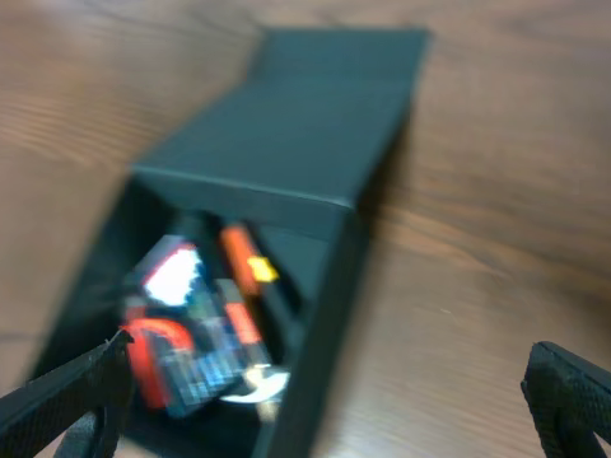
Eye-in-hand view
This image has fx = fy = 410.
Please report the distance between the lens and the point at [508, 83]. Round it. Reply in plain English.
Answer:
Looks like 36cm.
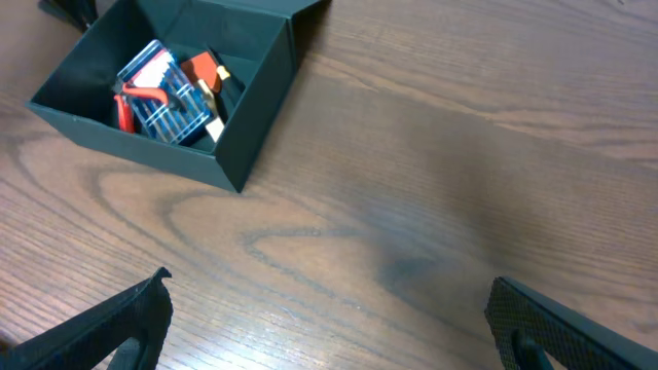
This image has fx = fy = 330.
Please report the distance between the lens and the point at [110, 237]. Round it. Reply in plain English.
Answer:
Looks like 33cm.
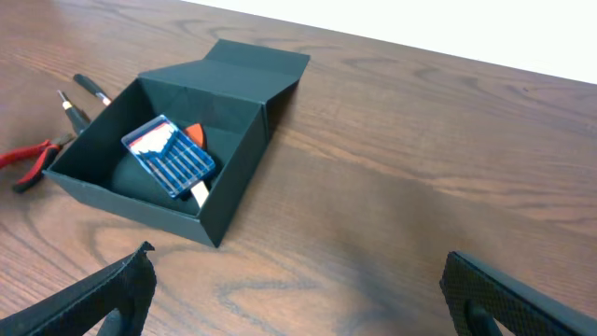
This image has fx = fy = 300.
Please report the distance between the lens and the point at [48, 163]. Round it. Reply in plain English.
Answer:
Looks like 44cm.
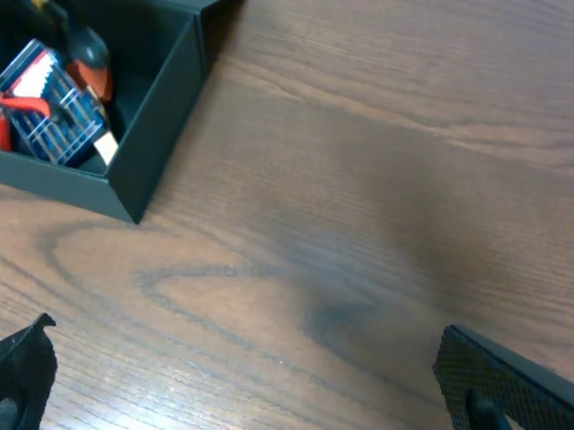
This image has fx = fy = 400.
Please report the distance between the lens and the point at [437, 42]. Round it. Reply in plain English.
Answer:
Looks like 47cm.
